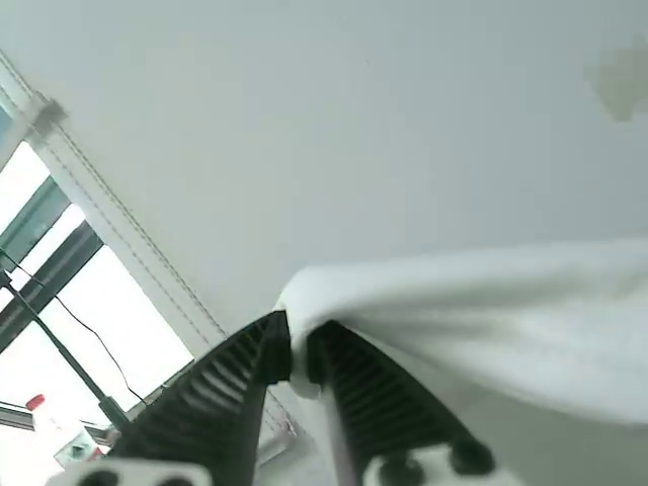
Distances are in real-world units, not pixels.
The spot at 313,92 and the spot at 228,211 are 201 mm apart.
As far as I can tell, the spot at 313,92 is 591 mm from the camera.
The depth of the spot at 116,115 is 688 mm.
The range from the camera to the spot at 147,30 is 654 mm.
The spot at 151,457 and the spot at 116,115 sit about 708 mm from each other.
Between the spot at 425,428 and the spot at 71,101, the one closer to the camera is the spot at 425,428.
